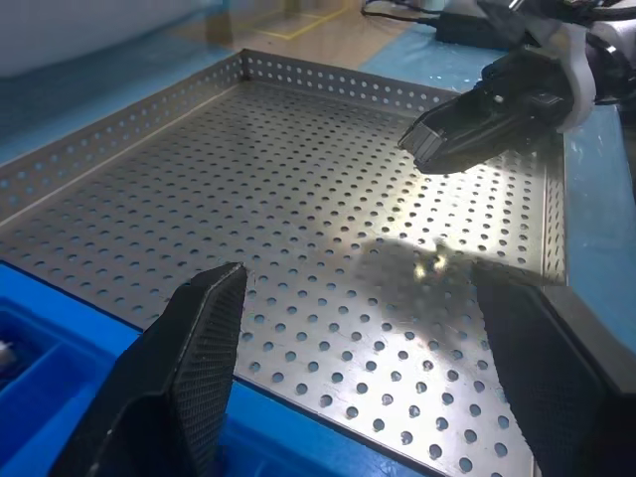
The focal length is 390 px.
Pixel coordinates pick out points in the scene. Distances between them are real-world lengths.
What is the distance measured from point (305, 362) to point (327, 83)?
38.6cm

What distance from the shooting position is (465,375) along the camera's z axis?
219 millimetres

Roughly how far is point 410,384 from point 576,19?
0.746 ft

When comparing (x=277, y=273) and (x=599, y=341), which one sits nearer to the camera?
(x=599, y=341)

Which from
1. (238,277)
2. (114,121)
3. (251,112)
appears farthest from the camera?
(251,112)

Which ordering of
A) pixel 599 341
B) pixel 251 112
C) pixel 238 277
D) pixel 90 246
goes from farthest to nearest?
pixel 251 112
pixel 90 246
pixel 238 277
pixel 599 341

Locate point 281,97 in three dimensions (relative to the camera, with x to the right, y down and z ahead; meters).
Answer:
(-0.047, -0.186, 0.501)

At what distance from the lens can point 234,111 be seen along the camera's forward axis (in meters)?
0.47

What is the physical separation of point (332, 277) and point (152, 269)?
0.13 meters

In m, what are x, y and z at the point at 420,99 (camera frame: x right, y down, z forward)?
(0.120, -0.167, 0.457)

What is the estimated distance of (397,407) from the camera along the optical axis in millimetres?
204

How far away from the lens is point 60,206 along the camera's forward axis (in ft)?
1.07

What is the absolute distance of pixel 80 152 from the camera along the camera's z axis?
1.149ft

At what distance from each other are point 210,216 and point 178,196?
42 millimetres

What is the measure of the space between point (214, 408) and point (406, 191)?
30.8 centimetres

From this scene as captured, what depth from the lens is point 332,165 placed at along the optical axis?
1.252ft

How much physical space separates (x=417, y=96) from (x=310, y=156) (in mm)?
163

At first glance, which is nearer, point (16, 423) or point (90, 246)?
point (16, 423)

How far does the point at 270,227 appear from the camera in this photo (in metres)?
0.31

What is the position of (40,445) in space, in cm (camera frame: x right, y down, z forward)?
(-12.6, 9.3, 17.4)

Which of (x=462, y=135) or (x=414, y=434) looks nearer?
(x=414, y=434)

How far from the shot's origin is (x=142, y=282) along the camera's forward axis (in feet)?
0.87

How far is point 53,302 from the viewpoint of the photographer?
0.18 meters
